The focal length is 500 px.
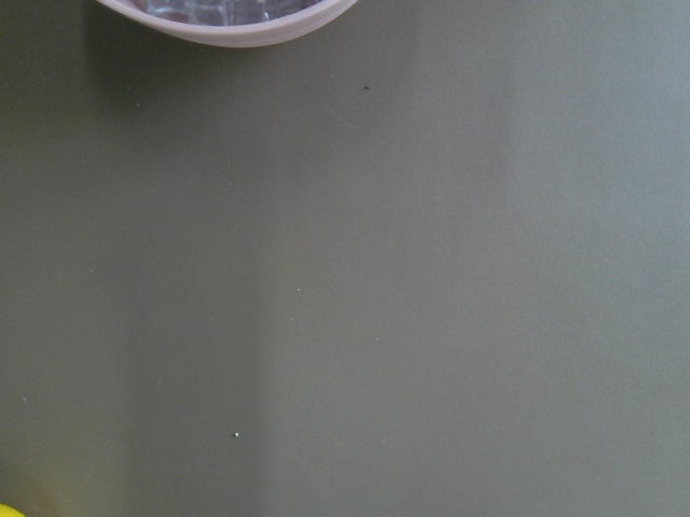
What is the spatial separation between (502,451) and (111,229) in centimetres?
28.9

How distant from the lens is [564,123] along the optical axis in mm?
312

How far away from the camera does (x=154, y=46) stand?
0.306m

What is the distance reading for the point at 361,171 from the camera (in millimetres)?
313

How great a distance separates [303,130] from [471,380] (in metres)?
0.192

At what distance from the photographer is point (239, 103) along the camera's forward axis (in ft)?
1.014

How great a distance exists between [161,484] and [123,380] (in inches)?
2.85

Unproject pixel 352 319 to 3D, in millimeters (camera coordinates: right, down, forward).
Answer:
(4, 40, 319)

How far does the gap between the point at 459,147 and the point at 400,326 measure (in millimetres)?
120

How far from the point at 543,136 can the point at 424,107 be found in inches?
3.05

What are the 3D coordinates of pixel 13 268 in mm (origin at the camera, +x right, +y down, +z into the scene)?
(-210, 7, 314)

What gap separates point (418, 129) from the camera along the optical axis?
31.2cm

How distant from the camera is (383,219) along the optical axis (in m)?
0.315

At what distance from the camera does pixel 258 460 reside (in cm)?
32.4

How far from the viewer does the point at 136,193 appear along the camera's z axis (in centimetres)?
31.2

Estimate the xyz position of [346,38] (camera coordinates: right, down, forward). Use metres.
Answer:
(0.000, -0.135, 0.307)

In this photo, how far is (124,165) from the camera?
310 mm

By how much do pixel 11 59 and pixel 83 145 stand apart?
6.8cm
